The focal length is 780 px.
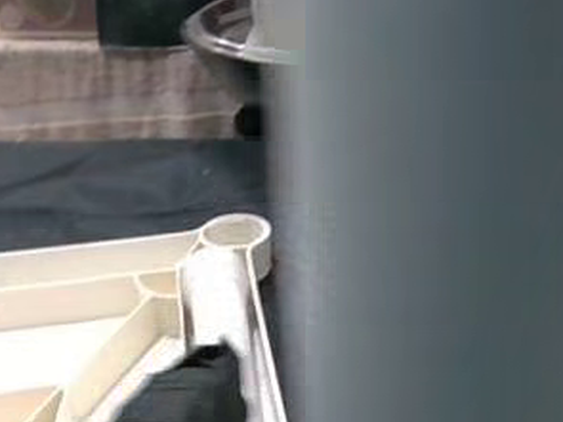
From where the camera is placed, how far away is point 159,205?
0.69 meters

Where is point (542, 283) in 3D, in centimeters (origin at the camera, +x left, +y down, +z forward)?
(-1.7, 0.5, 4.8)

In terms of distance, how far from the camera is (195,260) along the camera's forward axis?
55.3 centimetres

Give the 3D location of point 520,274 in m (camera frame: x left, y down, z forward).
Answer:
(-0.015, 0.004, 0.048)

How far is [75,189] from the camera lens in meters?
0.72

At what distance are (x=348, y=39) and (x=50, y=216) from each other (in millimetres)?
664

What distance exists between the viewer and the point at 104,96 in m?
1.11

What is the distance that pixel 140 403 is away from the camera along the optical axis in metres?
0.08

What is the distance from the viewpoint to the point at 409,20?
44mm

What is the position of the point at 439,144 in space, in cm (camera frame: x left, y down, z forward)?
(-1.0, -0.4, 4.7)

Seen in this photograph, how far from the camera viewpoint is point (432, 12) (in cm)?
4.4

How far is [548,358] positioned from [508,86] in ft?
0.06

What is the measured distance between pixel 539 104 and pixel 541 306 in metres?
0.01

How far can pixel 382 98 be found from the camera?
48mm

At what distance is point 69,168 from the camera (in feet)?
2.52
